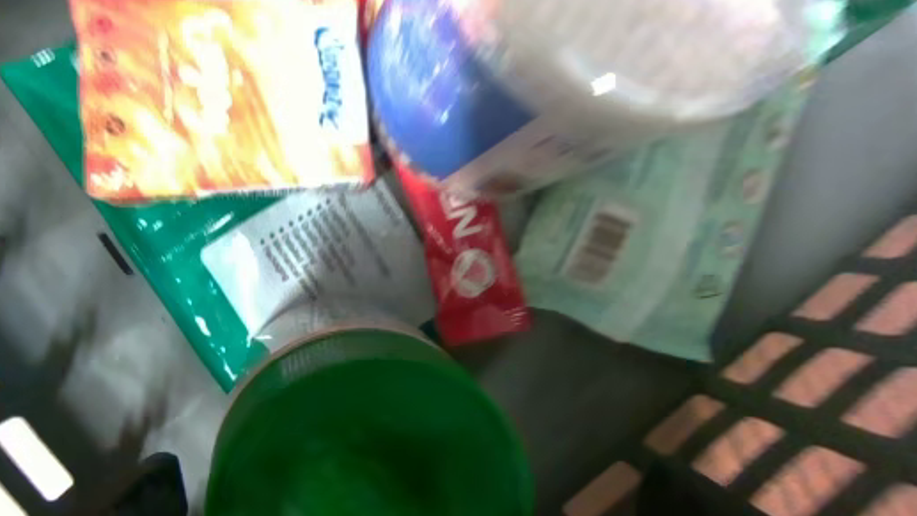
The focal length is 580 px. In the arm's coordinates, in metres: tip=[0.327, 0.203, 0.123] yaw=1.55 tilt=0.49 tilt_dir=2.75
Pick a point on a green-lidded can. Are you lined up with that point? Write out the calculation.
Green-lidded can: pixel (369, 500)
Where the gripper would land: (386, 458)
Error right in the image ≈ -0.003 m
Error up in the image ≈ -0.008 m
Image right, in the arm's axes = (cos(yaw), sin(yaw)) = (cos(1.55), sin(1.55)) = (0.021, 1.000)
Image up, in the arm's axes = (-sin(yaw), cos(yaw)) = (-1.000, 0.021)
Move = error right * image right + error up * image up = -0.003 * (0.021, 1.000) + (-0.008) * (-1.000, 0.021) = (0.008, -0.003) m
Goal = tip + move = (0.327, 0.203) + (0.008, -0.003) = (0.335, 0.200) m
Length of the move = sqrt(0.008^2 + (-0.003)^2) = 0.009 m
Lined up (within 0.02 m)? 0.009 < 0.02, so yes
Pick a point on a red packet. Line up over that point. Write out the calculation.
Red packet: pixel (483, 311)
Where the gripper would land: (386, 458)
Error right in the image ≈ 0.041 m
Error up in the image ≈ 0.025 m
Image right, in the arm's axes = (cos(yaw), sin(yaw)) = (cos(1.55), sin(1.55)) = (0.021, 1.000)
Image up, in the arm's axes = (-sin(yaw), cos(yaw)) = (-1.000, 0.021)
Move = error right * image right + error up * image up = 0.041 * (0.021, 1.000) + 0.025 * (-1.000, 0.021) = (-0.024, 0.042) m
Goal = tip + move = (0.327, 0.203) + (-0.024, 0.042) = (0.303, 0.245) m
Length of the move = sqrt((-0.024)^2 + 0.042^2) = 0.048 m
Lined up to begin with (within 0.02 m)? 0.048 >= 0.02, so no
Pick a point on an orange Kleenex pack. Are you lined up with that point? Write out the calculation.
Orange Kleenex pack: pixel (222, 98)
Where the gripper would land: (386, 458)
Error right in the image ≈ -0.037 m
Error up in the image ≈ 0.081 m
Image right, in the arm's axes = (cos(yaw), sin(yaw)) = (cos(1.55), sin(1.55)) = (0.021, 1.000)
Image up, in the arm's axes = (-sin(yaw), cos(yaw)) = (-1.000, 0.021)
Move = error right * image right + error up * image up = -0.037 * (0.021, 1.000) + 0.081 * (-1.000, 0.021) = (-0.082, -0.035) m
Goal = tip + move = (0.327, 0.203) + (-0.082, -0.035) = (0.245, 0.168) m
Length of the move = sqrt((-0.082)^2 + (-0.035)^2) = 0.089 m
Lined up (within 0.02 m)? 0.089 >= 0.02, so no
